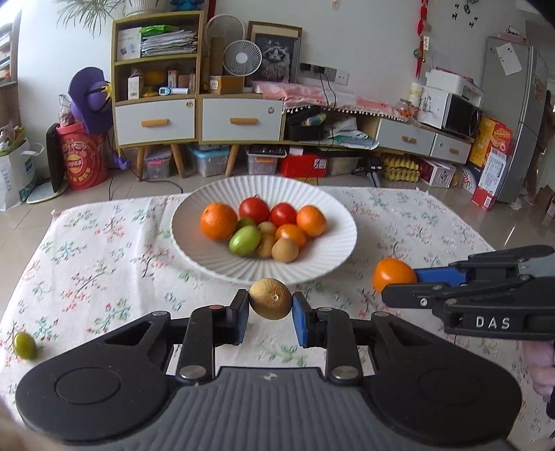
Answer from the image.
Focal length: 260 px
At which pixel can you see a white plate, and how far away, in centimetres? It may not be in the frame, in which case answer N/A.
(333,257), 25.2 centimetres
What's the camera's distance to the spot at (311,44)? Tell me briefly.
About 111.8 centimetres from the camera.
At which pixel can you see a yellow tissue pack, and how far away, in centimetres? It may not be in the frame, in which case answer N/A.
N/A
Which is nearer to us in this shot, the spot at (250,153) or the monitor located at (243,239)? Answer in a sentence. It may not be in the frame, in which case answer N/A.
N/A
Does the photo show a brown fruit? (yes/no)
Yes
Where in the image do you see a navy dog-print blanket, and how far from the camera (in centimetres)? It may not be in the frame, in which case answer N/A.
N/A
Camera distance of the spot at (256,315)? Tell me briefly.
Depth: 23.5 centimetres.
